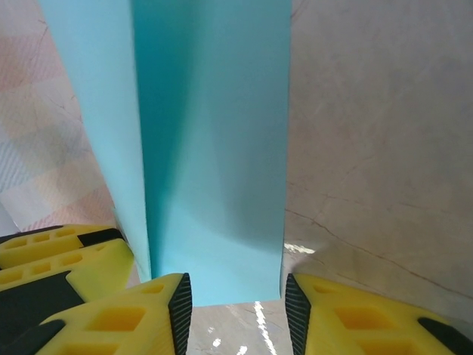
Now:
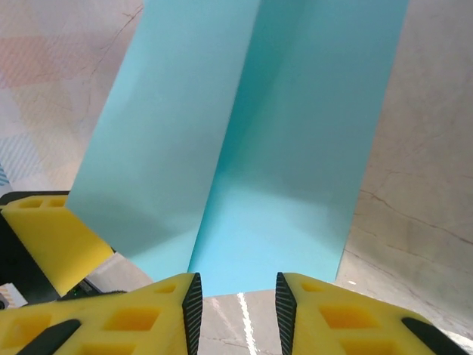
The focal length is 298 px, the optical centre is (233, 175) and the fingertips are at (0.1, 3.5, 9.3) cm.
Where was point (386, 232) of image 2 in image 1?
[333, 260]
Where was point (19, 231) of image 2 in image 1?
out of view
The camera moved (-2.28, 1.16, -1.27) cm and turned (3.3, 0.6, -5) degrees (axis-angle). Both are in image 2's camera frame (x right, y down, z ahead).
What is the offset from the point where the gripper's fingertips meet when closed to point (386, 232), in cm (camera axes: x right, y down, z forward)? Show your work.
Match in image 1: (333, 260)
Lens distortion: small
Corrected for the turn = (333, 260) rotated by (-3.3, -0.6, 5) degrees = (323, 287)
Disparity in x = 323 - 386 = -63 px
Pixels from centre = 323 - 233 = 90 px
Depth = (focal length · move right - pixels from centre · move ahead) / disparity = (298 · (-2.28) - 90 · (-1.27)) / (-63) = (-679.44 - (-114.3)) / (-63) = -565.14 / (-63) = 9.0 cm
Right of the camera = (x - centre x) · depth / focal length = (386 - 233) · 9.0 / 298 = 4.6 cm
Down from the camera = (y - centre y) · depth / focal length = (232 - 175) · 9.0 / 298 = 1.7 cm
From the fingertips = (right, down, depth) - fingertips = (4.6, 1.7, 9.0) - (0.1, 3.5, 9.3) = (4.5, -1.8, -0.3) cm
Between the fingers? maybe
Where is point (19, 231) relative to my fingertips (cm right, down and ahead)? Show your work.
Match in image 1: out of view, so can't triangulate
Depth ≈ 13.4 cm
Right of the camera ≈ -9.8 cm
Down from the camera ≈ 2.5 cm
From the fingertips = (right, down, depth) - fingertips = (-9.8, 2.5, 13.4) - (0.1, 3.5, 9.3) = (-9.9, -1.0, 4.1) cm
Between the fingers? no
